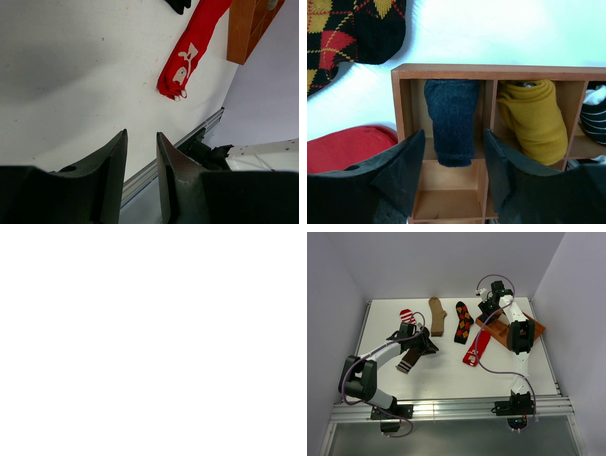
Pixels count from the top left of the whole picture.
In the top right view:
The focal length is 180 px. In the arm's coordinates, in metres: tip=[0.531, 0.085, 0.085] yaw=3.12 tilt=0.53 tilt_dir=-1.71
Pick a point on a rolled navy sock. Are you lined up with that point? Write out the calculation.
Rolled navy sock: at (451, 116)
Spot straight below the gripper: (453, 126)
Offset right in the picture ~ -0.001 m
Offset up in the picture ~ 0.008 m
Picture right, in the arm's axes = (cos(yaw), sin(yaw)) = (cos(3.12), sin(3.12)) = (-1.000, 0.022)
Picture up, in the arm's axes = (-sin(yaw), cos(yaw)) = (-0.022, -1.000)
Move = offset right * picture right + offset up * picture up = -0.001 * (-1.000, 0.022) + 0.008 * (-0.022, -1.000) = (0.001, -0.008) m
New position = tip + move = (0.531, 0.085) + (0.001, -0.008) = (0.532, 0.077) m
Distance to move = sqrt(0.001**2 + (-0.008)**2) = 0.008 m
Lined up (within 0.02 m)? 0.008 < 0.02, so yes
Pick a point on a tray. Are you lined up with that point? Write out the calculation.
Tray: at (494, 72)
Spot straight below the gripper: (453, 126)
Offset right in the picture ~ 0.035 m
Offset up in the picture ~ 0.046 m
Picture right, in the arm's axes = (cos(yaw), sin(yaw)) = (cos(3.12), sin(3.12)) = (-1.000, 0.022)
Picture up, in the arm's axes = (-sin(yaw), cos(yaw)) = (-0.022, -1.000)
Move = offset right * picture right + offset up * picture up = 0.035 * (-1.000, 0.022) + 0.046 * (-0.022, -1.000) = (-0.036, -0.045) m
New position = tip + move = (0.531, 0.085) + (-0.036, -0.045) = (0.495, 0.040) m
Distance to move = sqrt((-0.036)**2 + (-0.045)**2) = 0.058 m
Lined up (within 0.02 m)? 0.058 >= 0.02, so no
